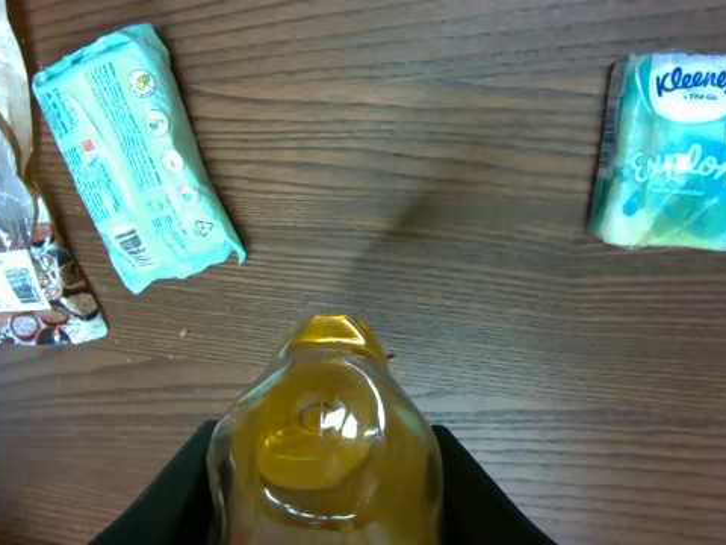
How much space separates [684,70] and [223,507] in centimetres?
21.4

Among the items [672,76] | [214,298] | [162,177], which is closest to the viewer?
[672,76]

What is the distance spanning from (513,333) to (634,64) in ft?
0.437

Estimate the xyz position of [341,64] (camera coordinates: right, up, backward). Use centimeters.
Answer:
(-1.1, 10.0, -23.5)

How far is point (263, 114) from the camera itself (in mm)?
249

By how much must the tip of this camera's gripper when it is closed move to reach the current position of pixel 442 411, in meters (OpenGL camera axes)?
(0.049, -0.044, -0.186)

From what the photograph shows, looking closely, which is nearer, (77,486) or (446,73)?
(446,73)

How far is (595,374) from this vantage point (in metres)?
0.257

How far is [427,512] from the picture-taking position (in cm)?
6.3

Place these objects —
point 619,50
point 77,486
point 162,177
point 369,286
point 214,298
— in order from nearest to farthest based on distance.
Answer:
point 619,50 → point 162,177 → point 369,286 → point 214,298 → point 77,486

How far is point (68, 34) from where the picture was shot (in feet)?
0.837

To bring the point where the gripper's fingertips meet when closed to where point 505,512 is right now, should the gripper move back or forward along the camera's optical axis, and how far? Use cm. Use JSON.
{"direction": "back", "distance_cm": 3.3}

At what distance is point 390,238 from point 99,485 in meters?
0.295

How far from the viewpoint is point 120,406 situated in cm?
33.0

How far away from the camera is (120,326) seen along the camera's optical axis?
308 mm

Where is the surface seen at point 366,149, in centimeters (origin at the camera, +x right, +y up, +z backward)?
(0.2, 6.1, -24.5)

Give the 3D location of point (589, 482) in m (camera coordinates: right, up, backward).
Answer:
(0.125, -0.116, -0.276)

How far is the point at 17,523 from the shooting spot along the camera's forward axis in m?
0.391

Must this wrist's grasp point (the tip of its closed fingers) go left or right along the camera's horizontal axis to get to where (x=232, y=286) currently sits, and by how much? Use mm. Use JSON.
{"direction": "left", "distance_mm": 72}

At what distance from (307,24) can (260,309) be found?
0.153 metres

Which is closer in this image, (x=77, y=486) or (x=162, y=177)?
(x=162, y=177)

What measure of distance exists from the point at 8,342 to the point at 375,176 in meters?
0.263

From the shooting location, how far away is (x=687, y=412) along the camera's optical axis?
0.253 metres

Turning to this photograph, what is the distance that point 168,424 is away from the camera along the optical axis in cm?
32.5

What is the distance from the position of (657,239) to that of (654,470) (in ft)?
0.449

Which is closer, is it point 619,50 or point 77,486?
point 619,50

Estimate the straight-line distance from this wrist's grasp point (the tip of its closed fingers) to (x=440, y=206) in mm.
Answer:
171
